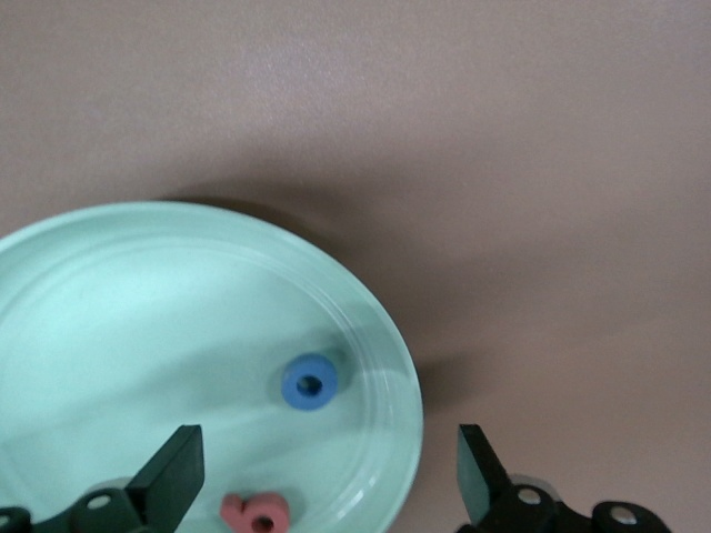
Question: Using the camera on my hand, how far up or down is the green plate seen at <153, 317> from where I point?
Answer: 0.043 m up

Question: Approach-axis distance from fingertips to the green plate seen at <153, 317>, please.
Answer: Approximately 0.012 m

Question: Sideways adjustment for the green plate seen at <153, 317>?
Answer: 0.072 m to the left

